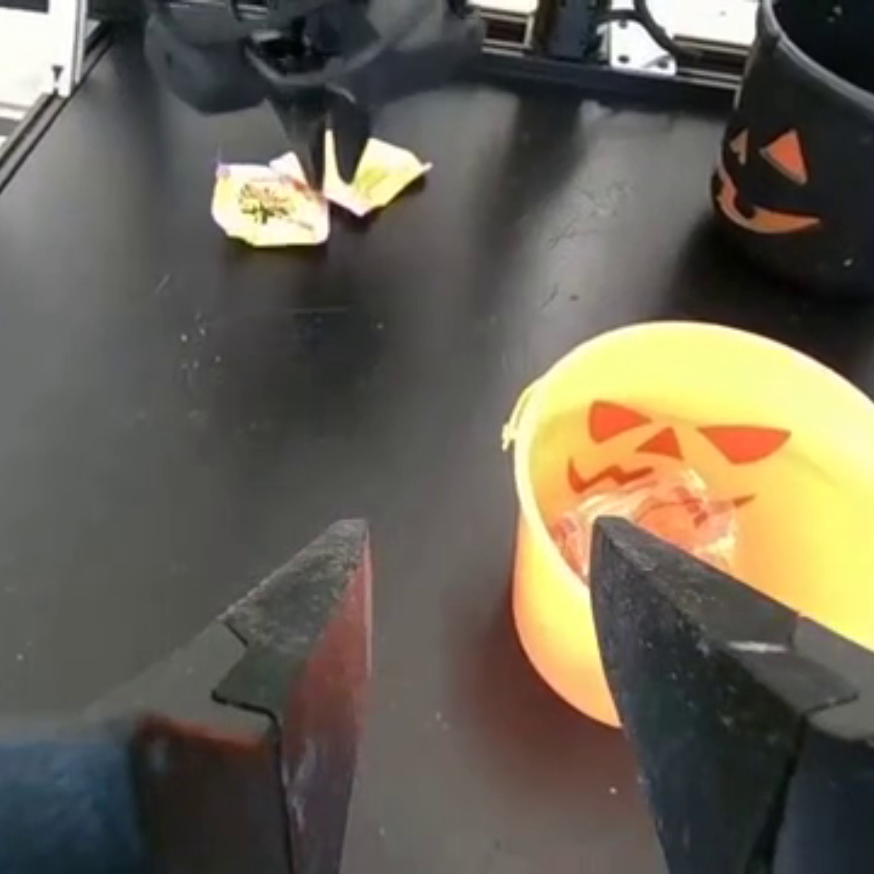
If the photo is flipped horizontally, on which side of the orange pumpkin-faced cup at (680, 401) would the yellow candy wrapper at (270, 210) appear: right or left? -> Right
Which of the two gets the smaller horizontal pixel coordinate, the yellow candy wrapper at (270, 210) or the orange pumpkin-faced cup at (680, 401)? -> The yellow candy wrapper
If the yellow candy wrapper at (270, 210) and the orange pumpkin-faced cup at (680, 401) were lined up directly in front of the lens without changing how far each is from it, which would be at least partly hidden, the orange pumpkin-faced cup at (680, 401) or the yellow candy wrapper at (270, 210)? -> The yellow candy wrapper
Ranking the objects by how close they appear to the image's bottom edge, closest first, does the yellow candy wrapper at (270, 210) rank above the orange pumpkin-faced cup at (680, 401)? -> No
